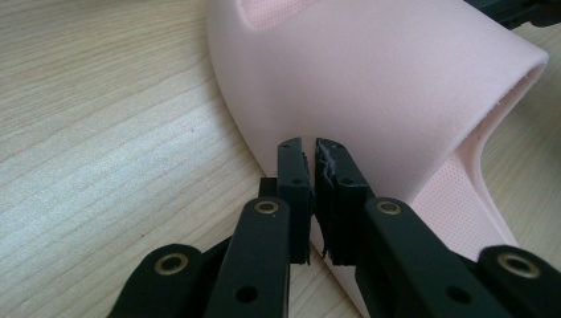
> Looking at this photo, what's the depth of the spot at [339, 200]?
0.076 metres
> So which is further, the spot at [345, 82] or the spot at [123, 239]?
The spot at [123, 239]
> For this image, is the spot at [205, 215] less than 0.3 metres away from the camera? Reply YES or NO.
YES
